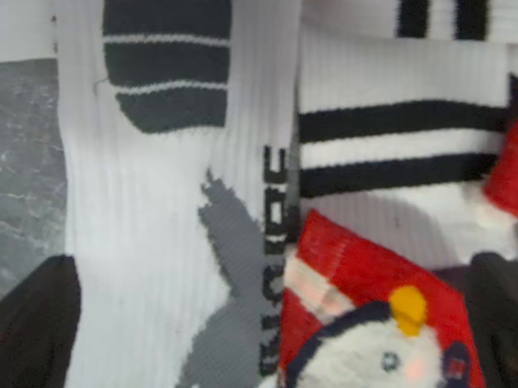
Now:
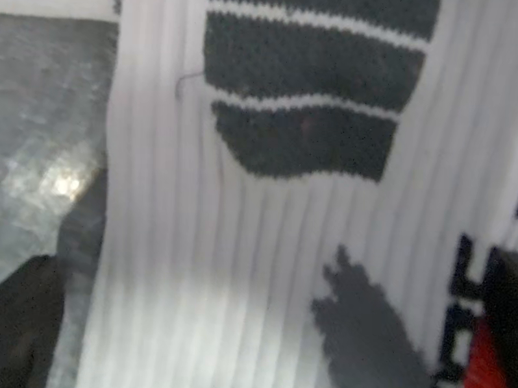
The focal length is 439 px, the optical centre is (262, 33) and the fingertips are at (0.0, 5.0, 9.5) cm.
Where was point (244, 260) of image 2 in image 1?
[151, 191]
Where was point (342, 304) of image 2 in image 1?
[214, 206]
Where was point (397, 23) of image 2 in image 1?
[208, 32]
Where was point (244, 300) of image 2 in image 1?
[156, 215]
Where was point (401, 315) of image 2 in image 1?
[245, 203]
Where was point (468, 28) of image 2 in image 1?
[250, 29]
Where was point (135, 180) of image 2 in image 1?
[80, 151]
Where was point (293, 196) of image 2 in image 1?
[171, 143]
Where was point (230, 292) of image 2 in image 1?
[147, 212]
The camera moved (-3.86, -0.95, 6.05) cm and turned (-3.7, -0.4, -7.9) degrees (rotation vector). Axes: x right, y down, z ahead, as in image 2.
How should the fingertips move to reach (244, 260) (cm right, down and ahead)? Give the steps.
Same point in image 1: (151, 191)
Lens distortion: small
Without the rotation = (151, 191) rotated by (3.7, 0.4, 7.9) degrees = (138, 143)
Disparity in y = 143 - 260 = -117 px
Pixels from centre = 143 - 33 = 110 px
Depth = (focal length * move down - pixels from centre * move ahead) / disparity = (439 * (-0.95) - 110 * 6.05) / (-117) = (-417.05 - 665.5) / (-117) = -1082.55 / (-117) = 9.3 cm
Right of the camera ~ -0.4 cm
Down from the camera ~ 4.5 cm
From the fingertips = (right, down, depth) - fingertips = (-0.4, 4.5, 9.3) - (0.0, 5.0, 9.5) = (-0.4, -0.5, -0.2) cm
Between the fingers? yes
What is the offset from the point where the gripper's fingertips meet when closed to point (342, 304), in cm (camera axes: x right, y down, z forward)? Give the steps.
Same point in image 1: (214, 206)
Lens distortion: small
Without the rotation = (214, 206) rotated by (3.7, 0.4, 7.9) degrees = (197, 166)
Disparity in x = 197 - 342 = -145 px
Pixels from centre = 197 - 262 = -65 px
Depth = (focal length * move right - pixels from centre * move ahead) / disparity = (439 * (-3.86) - (-65) * 6.05) / (-145) = (-1694.54 - (-393.25)) / (-145) = -1301.29 / (-145) = 9.0 cm
Right of the camera ~ 1.6 cm
Down from the camera ~ 5.2 cm
From the fingertips = (right, down, depth) - fingertips = (1.6, 5.2, 9.0) - (0.0, 5.0, 9.5) = (1.6, 0.2, -0.5) cm
Between the fingers? yes
